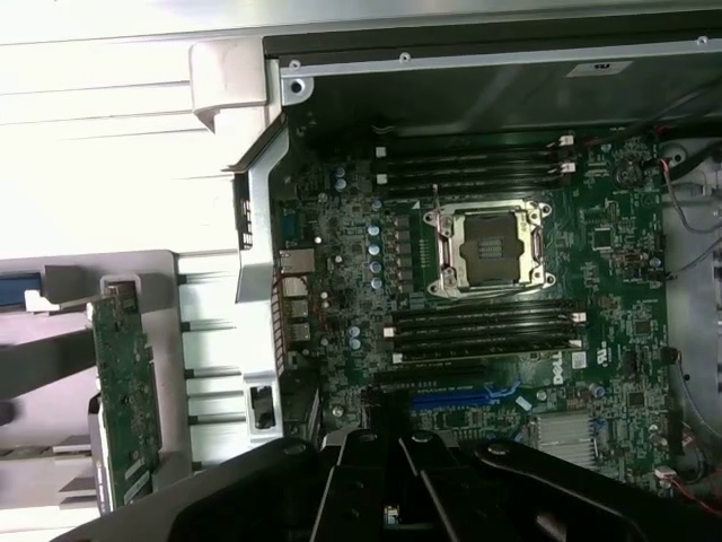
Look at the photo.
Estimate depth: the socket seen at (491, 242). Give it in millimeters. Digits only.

350

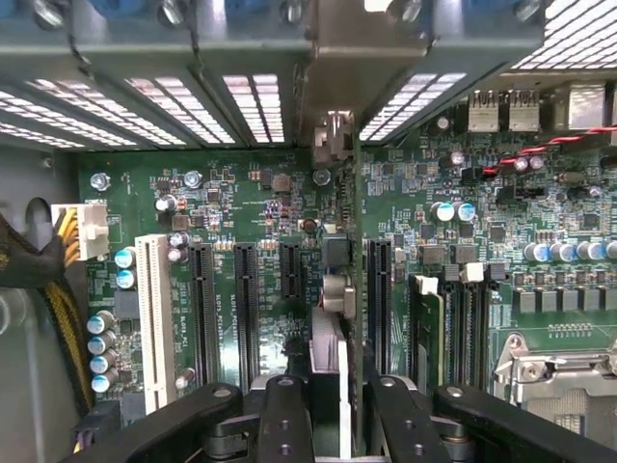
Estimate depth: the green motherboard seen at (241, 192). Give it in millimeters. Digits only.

174

